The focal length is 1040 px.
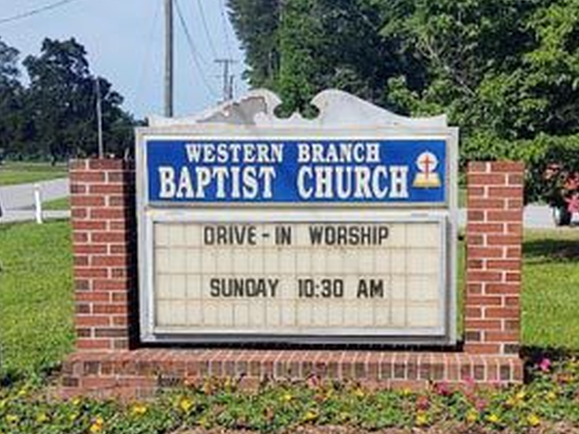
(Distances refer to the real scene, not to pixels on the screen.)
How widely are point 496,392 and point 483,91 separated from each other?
7.70m

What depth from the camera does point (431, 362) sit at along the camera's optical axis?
5.58 m

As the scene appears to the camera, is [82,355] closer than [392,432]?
No

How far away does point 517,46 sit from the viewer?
13015mm

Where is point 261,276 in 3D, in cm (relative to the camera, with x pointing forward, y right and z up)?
(579, -15, -33)

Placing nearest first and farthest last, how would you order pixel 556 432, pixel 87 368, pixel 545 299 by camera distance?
pixel 556 432 < pixel 87 368 < pixel 545 299

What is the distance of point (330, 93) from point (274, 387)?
1651 millimetres

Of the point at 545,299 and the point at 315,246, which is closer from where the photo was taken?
the point at 315,246

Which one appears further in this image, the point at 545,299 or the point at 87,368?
the point at 545,299

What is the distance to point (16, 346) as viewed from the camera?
7.91 meters

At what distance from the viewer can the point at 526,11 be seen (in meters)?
12.6

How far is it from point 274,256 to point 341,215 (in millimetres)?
435

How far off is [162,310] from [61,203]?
27.6 metres

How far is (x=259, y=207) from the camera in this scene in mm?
5767

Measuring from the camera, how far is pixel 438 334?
18.7 ft

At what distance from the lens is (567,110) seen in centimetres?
1224

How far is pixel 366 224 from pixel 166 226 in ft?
3.66

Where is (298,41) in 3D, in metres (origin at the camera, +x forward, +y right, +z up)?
(63.34, 0.57, 10.73)

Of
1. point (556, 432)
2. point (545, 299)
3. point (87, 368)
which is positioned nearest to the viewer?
point (556, 432)

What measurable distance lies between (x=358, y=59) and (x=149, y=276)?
56.7 metres

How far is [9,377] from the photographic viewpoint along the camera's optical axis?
21.8 feet

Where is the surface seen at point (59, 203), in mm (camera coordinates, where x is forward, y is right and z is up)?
(32595, -7092, 446)

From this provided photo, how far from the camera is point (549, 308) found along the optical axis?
9107 millimetres
